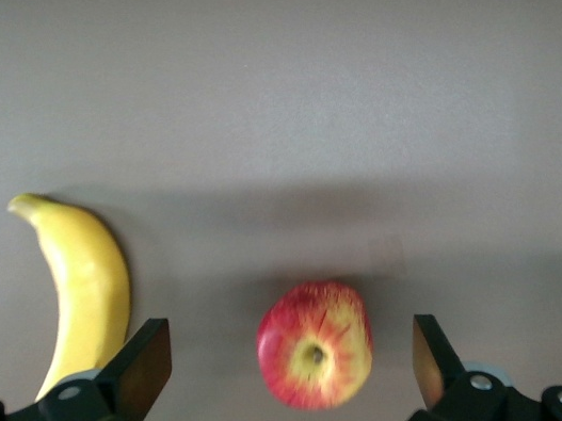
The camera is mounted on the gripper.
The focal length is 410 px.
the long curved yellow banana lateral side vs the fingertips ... left
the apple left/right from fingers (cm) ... right 0.7
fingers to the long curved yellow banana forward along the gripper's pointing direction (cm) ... 10.3
